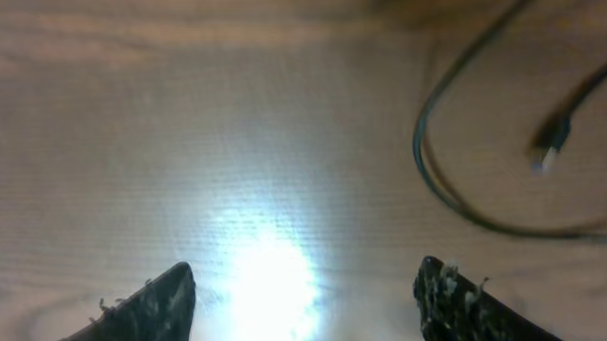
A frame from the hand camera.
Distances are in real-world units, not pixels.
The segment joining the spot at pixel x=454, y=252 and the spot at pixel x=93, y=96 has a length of 281 mm.
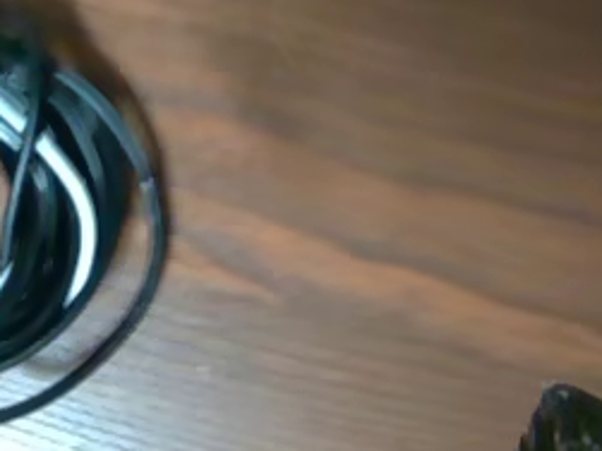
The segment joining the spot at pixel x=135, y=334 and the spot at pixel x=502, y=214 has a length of 119 mm.
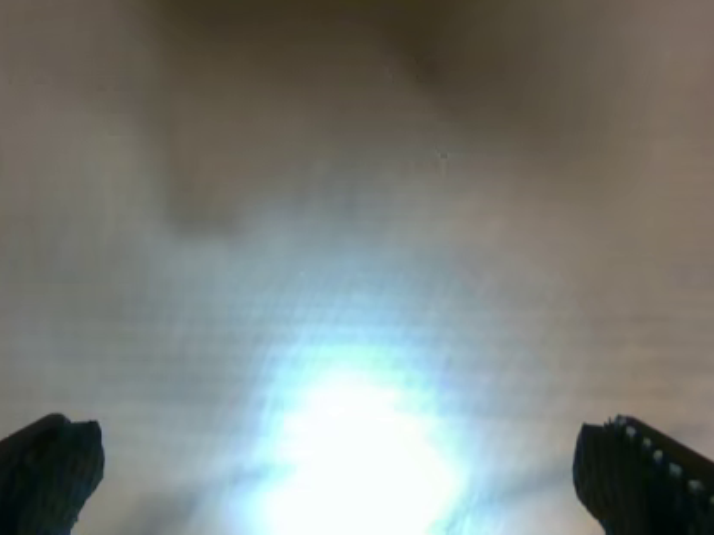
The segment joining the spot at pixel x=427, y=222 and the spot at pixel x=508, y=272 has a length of 32 mm.
